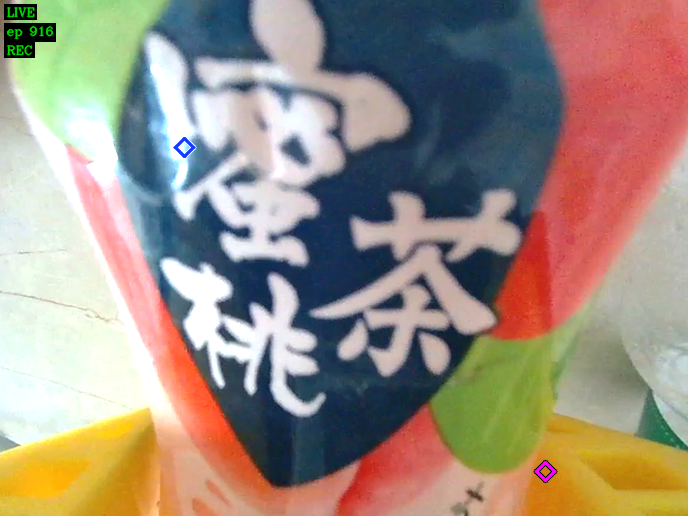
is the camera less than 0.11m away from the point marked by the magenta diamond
yes
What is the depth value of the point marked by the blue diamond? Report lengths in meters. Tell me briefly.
It's roughly 0.048m from the lens.
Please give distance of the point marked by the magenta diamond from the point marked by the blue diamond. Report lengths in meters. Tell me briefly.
Estimated: 0.068m.
